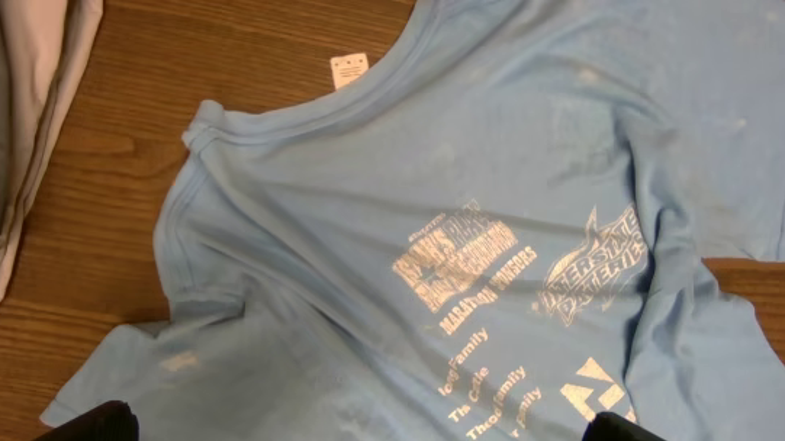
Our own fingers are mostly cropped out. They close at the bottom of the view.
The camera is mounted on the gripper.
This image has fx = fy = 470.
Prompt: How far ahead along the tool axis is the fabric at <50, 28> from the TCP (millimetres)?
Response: 242 mm

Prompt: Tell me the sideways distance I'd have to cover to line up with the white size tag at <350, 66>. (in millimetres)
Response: Left: 9 mm

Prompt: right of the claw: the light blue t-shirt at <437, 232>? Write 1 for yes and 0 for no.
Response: 1

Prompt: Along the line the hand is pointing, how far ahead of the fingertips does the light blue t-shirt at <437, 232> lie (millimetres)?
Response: 248 mm

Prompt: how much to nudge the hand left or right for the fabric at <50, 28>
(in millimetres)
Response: Left: 188 mm

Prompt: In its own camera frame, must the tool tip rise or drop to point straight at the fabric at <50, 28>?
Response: Up

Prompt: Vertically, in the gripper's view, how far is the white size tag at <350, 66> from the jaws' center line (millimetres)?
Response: Up: 51 mm

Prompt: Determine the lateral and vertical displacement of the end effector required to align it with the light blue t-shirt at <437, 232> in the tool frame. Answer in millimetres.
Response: Right: 54 mm and down: 60 mm

